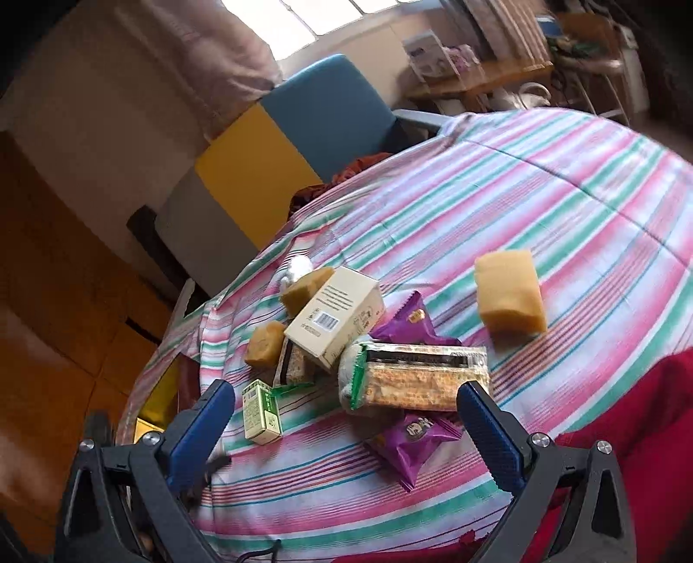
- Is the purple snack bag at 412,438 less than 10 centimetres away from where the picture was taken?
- no
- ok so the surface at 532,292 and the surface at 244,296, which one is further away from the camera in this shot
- the surface at 244,296
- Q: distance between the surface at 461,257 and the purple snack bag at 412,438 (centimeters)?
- ~20.4 centimetres
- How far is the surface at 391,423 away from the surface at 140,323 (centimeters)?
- ~157.8 centimetres
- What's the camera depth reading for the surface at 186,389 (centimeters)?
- ~38.4 centimetres
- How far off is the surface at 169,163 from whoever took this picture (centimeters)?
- ~99.4 centimetres
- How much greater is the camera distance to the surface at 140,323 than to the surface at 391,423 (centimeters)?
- ~101.3 centimetres
